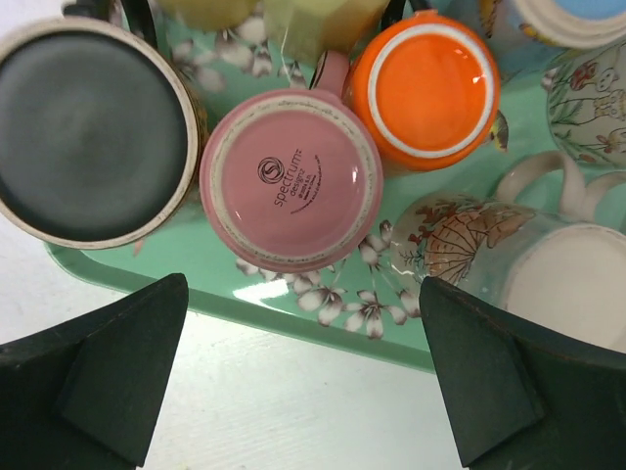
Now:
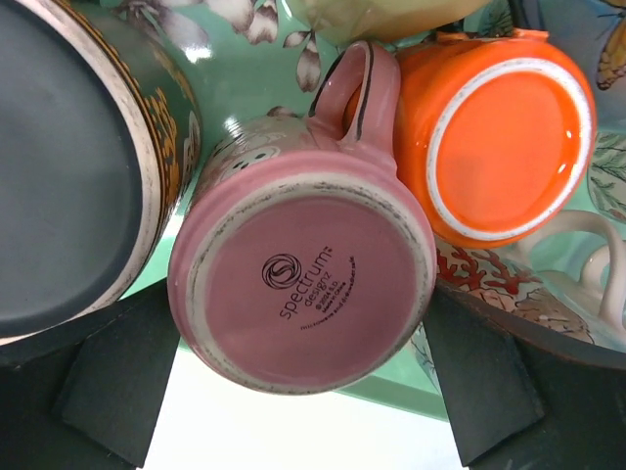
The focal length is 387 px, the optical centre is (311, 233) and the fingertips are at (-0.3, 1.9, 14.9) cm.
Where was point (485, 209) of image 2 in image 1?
[421, 135]
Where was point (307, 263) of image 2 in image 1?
[287, 163]
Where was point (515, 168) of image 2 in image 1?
[437, 104]
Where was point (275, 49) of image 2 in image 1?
[271, 79]
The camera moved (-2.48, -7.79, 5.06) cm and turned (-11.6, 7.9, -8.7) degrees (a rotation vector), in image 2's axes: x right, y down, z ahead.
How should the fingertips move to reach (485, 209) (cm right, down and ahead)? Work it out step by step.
In image 1: (421, 135)
Lens distortion: small
Without the rotation = (421, 135) rotated by (11.6, -7.9, 8.7) degrees = (391, 66)
Shift in y = 66 − 209 = -143 px
Pixels from centre = 66 − 233 = -167 px
Depth = (focal length × move down − pixels from centre × move ahead) ÷ shift = (387 × (-7.79) − (-167) × 5.06) ÷ (-143) = (-3014.73 − (-845.02)) ÷ (-143) = -2169.71 ÷ (-143) = 15.2 cm
Right of the camera = (x − centre x) × depth ÷ focal length = (485 − 311) × 15.2 ÷ 387 = 6.8 cm
Down from the camera = (y − centre y) × depth ÷ focal length = (209 − 233) × 15.2 ÷ 387 = -0.9 cm
From the fingertips = (right, down, depth) − fingertips = (6.8, -0.9, 15.2) − (-0.3, 1.9, 14.9) = (7.1, -2.8, 0.3) cm
Would the fingertips close on that exact spot? no
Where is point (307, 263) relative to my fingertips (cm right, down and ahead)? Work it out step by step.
In image 1: (287, 163)
Lens distortion: small
Without the rotation = (287, 163) rotated by (11.6, -7.9, 8.7) degrees = (248, 69)
Shift in y = 69 − 263 = -194 px
Pixels from centre = 69 − 233 = -164 px
Depth = (focal length × move down − pixels from centre × move ahead) ÷ shift = (387 × (-7.79) − (-164) × 5.06) ÷ (-194) = (-3014.73 − (-829.84)) ÷ (-194) = -2184.89 ÷ (-194) = 11.3 cm
Right of the camera = (x − centre x) × depth ÷ focal length = (307 − 311) × 11.3 ÷ 387 = -0.1 cm
Down from the camera = (y − centre y) × depth ÷ focal length = (263 − 233) × 11.3 ÷ 387 = 0.9 cm
From the fingertips = (right, down, depth) − fingertips = (-0.1, 0.9, 11.3) − (-0.3, 1.9, 14.9) = (0.2, -1.0, -3.6) cm
Would the fingertips close on that exact spot? no
